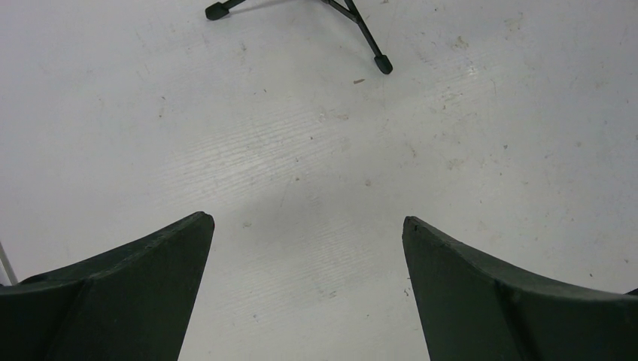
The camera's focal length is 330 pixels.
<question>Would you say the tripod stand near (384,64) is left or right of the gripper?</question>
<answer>Right, no doubt.</answer>
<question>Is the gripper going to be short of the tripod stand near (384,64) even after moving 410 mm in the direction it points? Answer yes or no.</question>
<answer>No.</answer>
